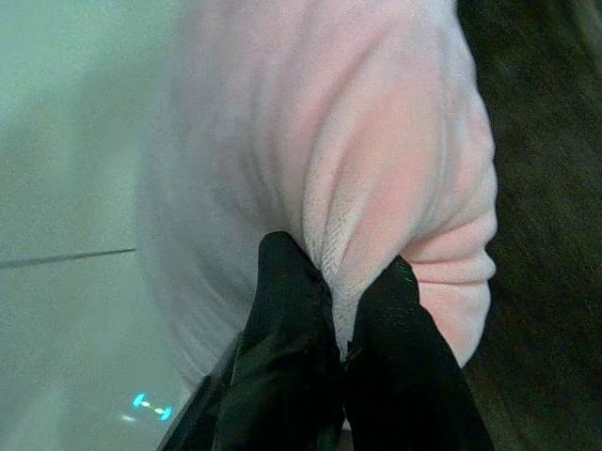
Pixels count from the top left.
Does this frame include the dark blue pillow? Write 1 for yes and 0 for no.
0
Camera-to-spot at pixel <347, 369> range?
approximately 2.4in
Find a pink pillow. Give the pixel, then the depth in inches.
<357, 159>, 2.8in
